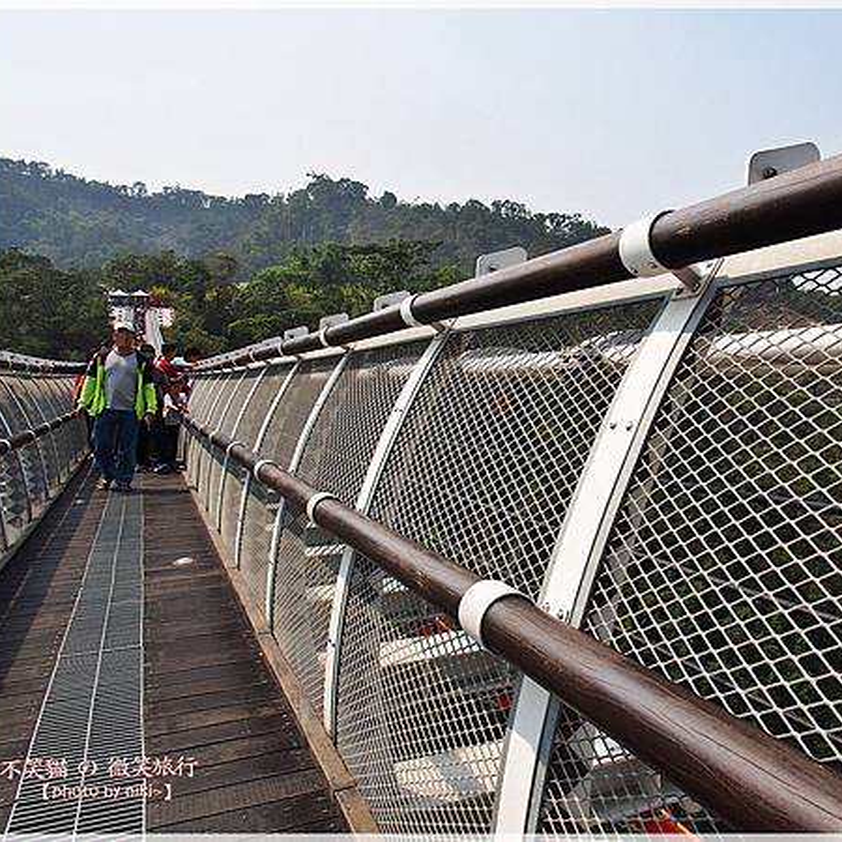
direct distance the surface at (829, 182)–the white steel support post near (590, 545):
78 cm
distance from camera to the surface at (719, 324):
182 cm
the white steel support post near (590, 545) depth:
182 cm
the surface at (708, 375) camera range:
179 cm
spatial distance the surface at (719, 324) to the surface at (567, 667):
70 cm
